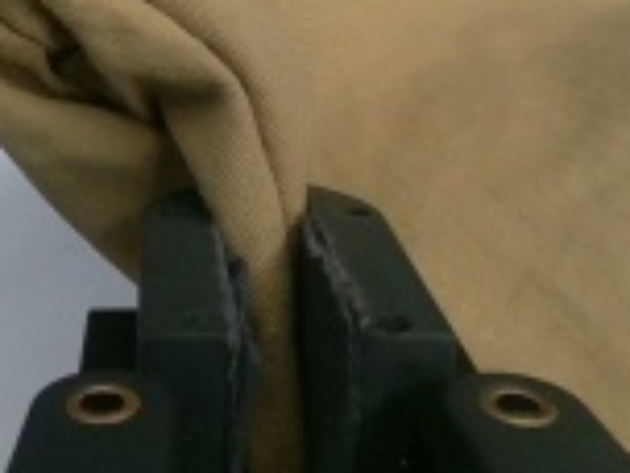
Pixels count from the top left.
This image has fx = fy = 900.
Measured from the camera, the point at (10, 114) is 9.5 cm away.
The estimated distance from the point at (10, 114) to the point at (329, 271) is 4.0 cm.
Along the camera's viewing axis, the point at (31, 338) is 27.4 cm out.
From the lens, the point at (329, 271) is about 8.7 cm away.
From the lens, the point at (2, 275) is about 28.4 cm away.
